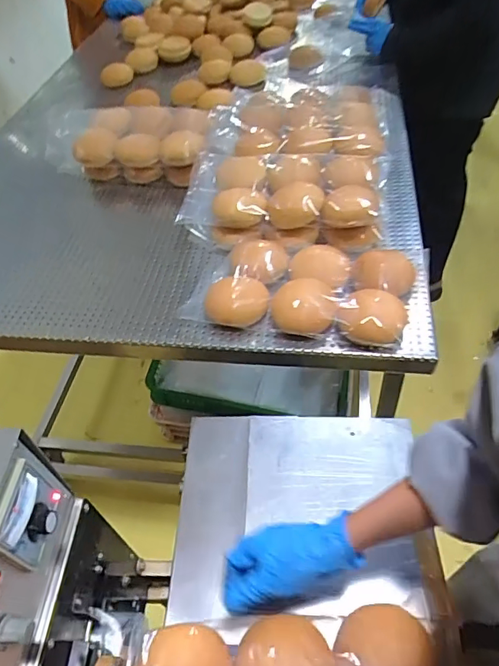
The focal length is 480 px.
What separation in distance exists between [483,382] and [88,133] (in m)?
0.976

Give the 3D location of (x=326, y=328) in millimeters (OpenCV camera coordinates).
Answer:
(113, -7, 698)

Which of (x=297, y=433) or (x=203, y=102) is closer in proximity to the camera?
(x=297, y=433)

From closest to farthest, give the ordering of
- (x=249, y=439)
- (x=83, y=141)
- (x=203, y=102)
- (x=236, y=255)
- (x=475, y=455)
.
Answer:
(x=475, y=455), (x=249, y=439), (x=236, y=255), (x=83, y=141), (x=203, y=102)

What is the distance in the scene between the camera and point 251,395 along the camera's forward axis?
4.871ft

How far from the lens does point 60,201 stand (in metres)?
1.111

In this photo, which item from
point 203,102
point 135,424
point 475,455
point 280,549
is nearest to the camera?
point 475,455

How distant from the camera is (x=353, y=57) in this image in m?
1.283

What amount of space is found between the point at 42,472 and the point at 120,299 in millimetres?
584

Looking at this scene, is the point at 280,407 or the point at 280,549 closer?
the point at 280,549

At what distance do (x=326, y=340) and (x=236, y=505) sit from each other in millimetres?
264

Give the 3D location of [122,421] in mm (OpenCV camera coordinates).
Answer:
(-477, 331, 1778)

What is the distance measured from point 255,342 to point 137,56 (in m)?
1.188

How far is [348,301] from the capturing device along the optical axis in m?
0.712

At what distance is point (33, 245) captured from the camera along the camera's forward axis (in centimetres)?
119.4

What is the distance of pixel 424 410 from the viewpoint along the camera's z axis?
4.921 feet

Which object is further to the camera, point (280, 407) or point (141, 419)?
point (141, 419)

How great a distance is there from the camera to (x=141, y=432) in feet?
5.918

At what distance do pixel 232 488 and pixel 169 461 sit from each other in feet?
2.749

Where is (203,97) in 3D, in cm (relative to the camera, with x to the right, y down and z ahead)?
(-12.8, -65.6, 132.4)

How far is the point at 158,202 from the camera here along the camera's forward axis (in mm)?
1081

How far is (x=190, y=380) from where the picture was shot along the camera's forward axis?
146.3 cm

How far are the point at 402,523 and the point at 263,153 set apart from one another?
72.6cm
